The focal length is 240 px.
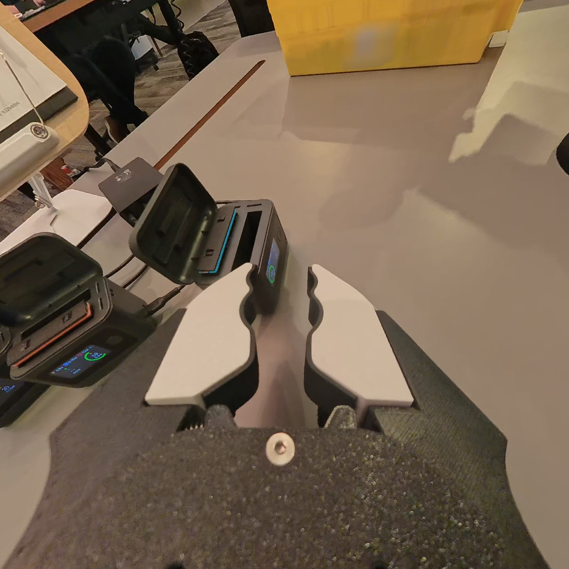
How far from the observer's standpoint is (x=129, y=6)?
127.1 centimetres

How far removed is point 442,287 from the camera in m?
0.162

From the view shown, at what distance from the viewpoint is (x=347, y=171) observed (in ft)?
0.808

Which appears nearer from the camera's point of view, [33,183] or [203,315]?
[203,315]

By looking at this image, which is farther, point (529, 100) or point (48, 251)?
point (529, 100)

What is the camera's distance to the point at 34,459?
17.5 centimetres

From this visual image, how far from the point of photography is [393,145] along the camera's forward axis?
24.7 centimetres

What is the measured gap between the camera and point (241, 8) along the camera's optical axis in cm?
84.2

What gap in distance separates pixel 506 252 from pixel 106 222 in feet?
1.400

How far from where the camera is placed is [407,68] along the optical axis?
317 millimetres

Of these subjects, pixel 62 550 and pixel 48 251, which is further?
pixel 48 251

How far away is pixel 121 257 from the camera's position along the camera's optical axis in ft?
0.886

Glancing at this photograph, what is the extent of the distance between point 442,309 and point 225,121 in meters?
0.402

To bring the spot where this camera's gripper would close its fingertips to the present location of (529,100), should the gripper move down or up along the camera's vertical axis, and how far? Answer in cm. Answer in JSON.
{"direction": "up", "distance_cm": 16.6}

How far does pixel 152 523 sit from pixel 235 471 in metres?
0.014

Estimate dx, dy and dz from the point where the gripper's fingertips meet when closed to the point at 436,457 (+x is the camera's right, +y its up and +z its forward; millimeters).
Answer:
(34, -47, -92)

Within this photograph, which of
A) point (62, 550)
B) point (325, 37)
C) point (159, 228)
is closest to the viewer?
point (62, 550)

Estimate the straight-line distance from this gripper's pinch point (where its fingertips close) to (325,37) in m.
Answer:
0.383

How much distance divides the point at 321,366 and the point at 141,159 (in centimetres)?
38.0

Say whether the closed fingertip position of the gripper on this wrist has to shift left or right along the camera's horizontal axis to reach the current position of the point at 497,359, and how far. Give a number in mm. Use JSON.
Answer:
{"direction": "right", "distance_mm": 121}

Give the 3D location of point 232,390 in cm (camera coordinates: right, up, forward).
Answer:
(-1.5, -3.0, 6.8)

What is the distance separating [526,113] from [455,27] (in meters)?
0.135

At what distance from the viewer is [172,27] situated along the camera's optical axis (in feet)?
5.461

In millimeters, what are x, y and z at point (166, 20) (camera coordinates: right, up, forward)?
(-817, 1839, 1660)

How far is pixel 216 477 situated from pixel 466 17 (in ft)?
1.411

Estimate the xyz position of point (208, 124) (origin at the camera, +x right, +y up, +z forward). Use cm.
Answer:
(-12.5, 26.2, 39.0)

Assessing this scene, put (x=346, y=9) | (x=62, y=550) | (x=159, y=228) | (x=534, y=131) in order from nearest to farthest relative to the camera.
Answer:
(x=62, y=550) < (x=159, y=228) < (x=534, y=131) < (x=346, y=9)
